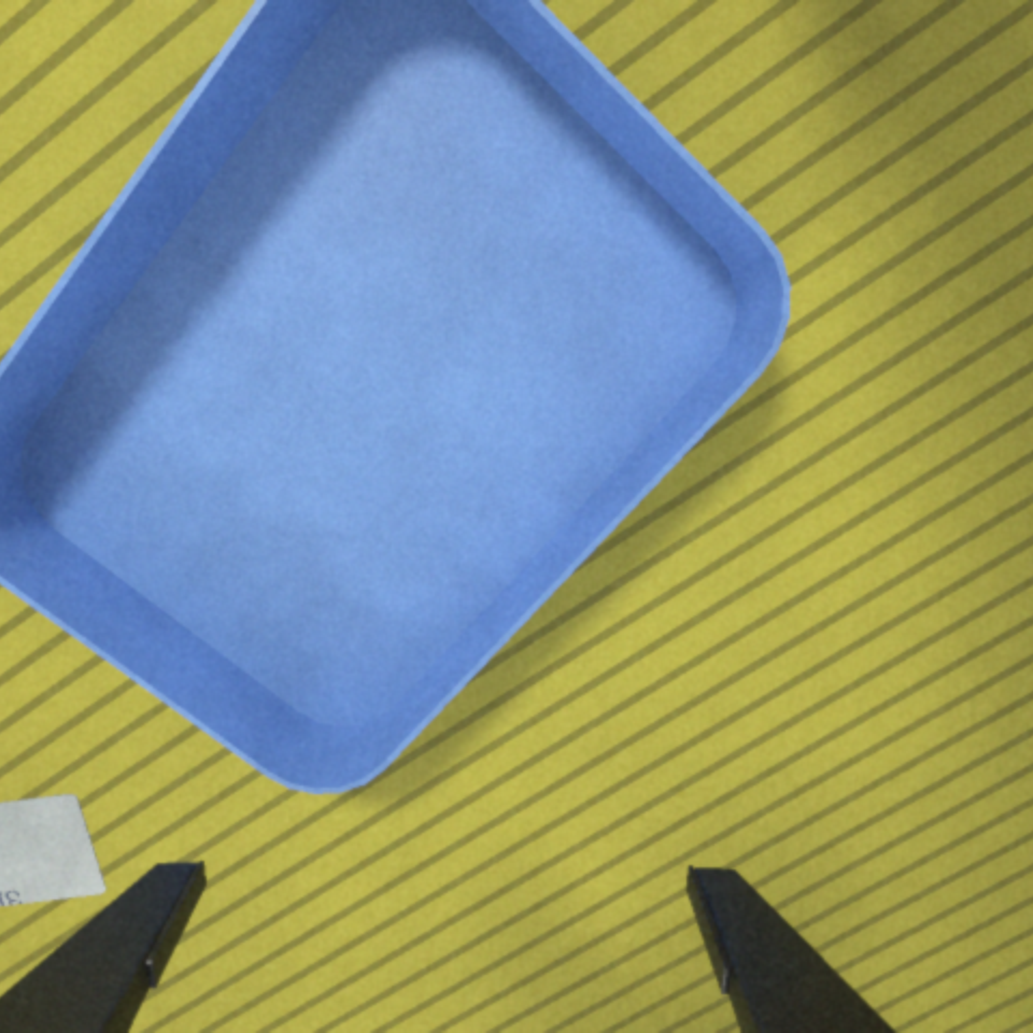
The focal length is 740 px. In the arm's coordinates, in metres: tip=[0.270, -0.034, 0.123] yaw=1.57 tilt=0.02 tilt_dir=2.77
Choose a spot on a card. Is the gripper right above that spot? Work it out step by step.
Card: at (1, 853)
Where the gripper would land: (467, 551)
Error right in the picture: about -0.216 m
Error up in the picture: about -0.149 m
Picture right, in the arm's axes = (cos(yaw), sin(yaw)) = (cos(1.57), sin(1.57)) = (0.001, 1.000)
Picture up, in the arm's axes = (-sin(yaw), cos(yaw)) = (-1.000, 0.001)
Move = error right * picture right + error up * picture up = -0.216 * (0.001, 1.000) + (-0.149) * (-1.000, 0.001) = (0.149, -0.216) m
New position = tip + move = (0.270, -0.034) + (0.149, -0.216) = (0.419, -0.250) m
Distance to move = sqrt(0.149^2 + (-0.216)^2) = 0.262 m
Lined up (within 0.02 m)? 0.262 >= 0.02, so no
